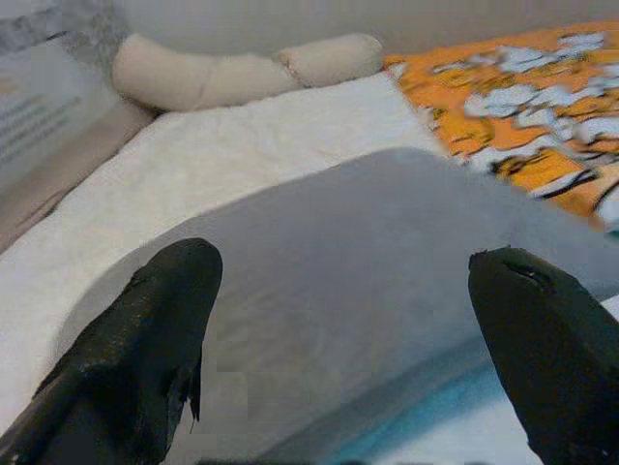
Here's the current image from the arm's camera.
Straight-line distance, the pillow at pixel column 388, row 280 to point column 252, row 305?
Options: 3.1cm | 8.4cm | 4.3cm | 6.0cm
8.4cm
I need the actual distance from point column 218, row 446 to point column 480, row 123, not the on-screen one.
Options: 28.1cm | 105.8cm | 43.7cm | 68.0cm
68.0cm
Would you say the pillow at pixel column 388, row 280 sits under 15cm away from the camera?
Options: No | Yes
No
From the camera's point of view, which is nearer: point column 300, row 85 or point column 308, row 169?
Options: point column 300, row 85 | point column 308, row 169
point column 308, row 169
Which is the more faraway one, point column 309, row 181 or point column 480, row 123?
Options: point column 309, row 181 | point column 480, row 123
point column 480, row 123
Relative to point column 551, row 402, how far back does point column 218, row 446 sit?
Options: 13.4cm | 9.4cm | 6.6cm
13.4cm
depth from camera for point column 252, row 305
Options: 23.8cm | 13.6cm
23.8cm
